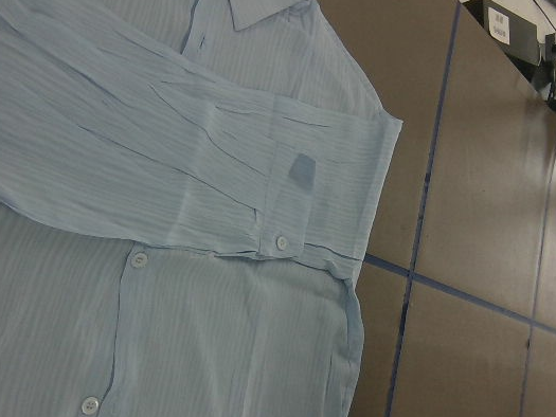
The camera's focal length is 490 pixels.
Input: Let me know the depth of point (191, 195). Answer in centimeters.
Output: ~40.6 cm
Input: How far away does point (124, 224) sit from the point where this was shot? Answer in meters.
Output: ~0.366 m
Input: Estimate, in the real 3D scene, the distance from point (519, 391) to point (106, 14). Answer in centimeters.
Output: ~85.7 cm
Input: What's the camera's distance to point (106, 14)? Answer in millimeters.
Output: ~363 mm
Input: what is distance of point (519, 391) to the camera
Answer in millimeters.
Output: ~843 mm
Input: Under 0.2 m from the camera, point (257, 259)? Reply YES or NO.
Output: NO
